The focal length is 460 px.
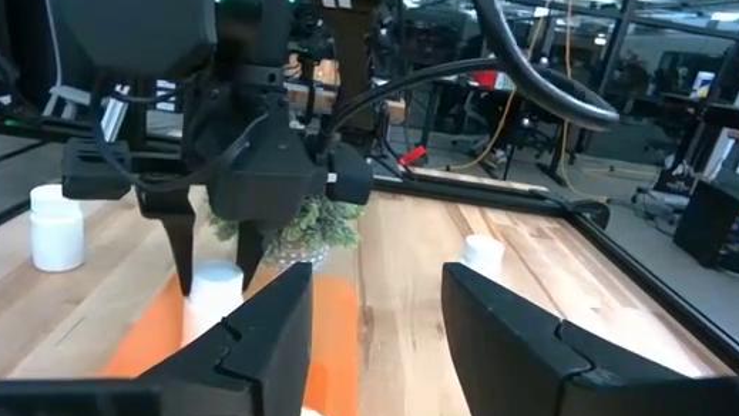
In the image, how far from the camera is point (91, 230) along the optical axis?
479 mm

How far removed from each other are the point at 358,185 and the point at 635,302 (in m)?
0.411

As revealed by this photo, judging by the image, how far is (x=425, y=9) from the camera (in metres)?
4.070

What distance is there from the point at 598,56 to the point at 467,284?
15.950 feet

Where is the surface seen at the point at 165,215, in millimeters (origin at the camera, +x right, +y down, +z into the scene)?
(-117, 4, 260)

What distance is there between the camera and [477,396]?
3.47 inches

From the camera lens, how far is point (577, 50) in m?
4.260

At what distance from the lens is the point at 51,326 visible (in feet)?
1.094

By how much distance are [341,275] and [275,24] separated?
292 millimetres

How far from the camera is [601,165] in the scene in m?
4.860

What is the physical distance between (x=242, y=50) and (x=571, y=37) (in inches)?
181.72

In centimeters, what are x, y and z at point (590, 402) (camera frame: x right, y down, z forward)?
(2.7, 2.4, 5.7)

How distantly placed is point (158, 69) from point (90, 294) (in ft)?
0.967

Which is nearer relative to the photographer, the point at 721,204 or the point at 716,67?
the point at 721,204

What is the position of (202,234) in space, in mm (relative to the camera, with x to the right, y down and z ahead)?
(-189, 30, 515)

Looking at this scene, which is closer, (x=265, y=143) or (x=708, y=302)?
(x=265, y=143)

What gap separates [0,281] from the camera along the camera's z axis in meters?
0.371

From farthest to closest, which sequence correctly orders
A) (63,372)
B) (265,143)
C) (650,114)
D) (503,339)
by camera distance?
(650,114)
(63,372)
(265,143)
(503,339)

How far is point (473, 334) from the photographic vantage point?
89 millimetres

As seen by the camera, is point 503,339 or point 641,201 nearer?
point 503,339

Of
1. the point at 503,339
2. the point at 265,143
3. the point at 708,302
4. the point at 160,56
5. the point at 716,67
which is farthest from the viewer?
the point at 716,67

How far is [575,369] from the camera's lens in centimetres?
6.3

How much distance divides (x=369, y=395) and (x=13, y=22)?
3.284 meters
